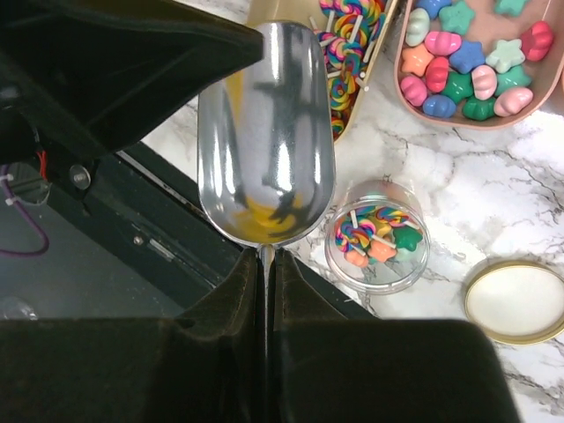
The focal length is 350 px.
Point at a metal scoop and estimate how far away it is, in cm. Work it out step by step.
Position in the image: (265, 138)
Edges: (205, 212), (324, 212)
Size in the image = 324 - 205 = 119 px
Real size ≈ 4.7 cm
Depth = focal length * real size / size in the image = 350 * 4.7 / 119 = 13.8 cm
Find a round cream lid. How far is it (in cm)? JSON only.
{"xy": [514, 297], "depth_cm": 31.7}
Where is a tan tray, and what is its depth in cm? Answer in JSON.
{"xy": [490, 26], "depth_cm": 24.5}
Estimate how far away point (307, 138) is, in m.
0.140
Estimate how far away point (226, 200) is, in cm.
13.5
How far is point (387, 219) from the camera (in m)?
0.283
